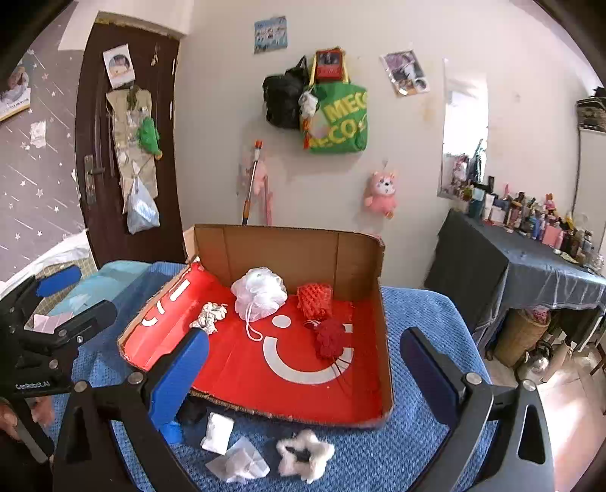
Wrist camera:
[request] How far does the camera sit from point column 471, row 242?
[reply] Around 85.3 centimetres.
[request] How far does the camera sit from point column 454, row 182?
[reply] Around 107.4 centimetres.
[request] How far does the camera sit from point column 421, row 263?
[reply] Around 135.0 centimetres.
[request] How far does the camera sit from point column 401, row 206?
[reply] Around 122.2 centimetres.
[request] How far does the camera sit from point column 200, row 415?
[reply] Around 21.1 centimetres.
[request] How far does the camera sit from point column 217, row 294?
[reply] Around 44.3 centimetres.
